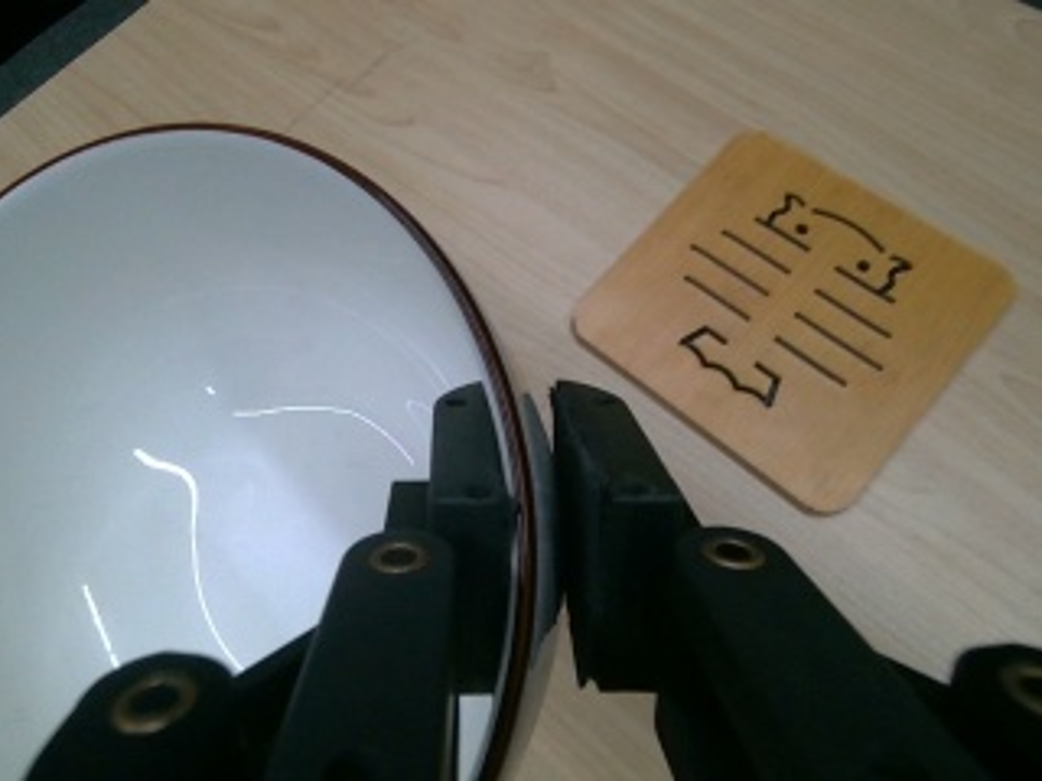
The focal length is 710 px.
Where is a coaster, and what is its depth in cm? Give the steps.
Pixel: (792, 310)
Opposite edges: (667, 209), (926, 406)
Size in the image = sqrt((926 - 667)**2 + (406 - 209)**2) = 325 px
Physical size ~ 13.9 cm
Distance = focal length * physical size / size in the image = 710 * 13.9 / 325 = 30.4 cm
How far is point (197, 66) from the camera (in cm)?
41.4
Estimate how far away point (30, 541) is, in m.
0.179
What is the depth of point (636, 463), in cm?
8.3
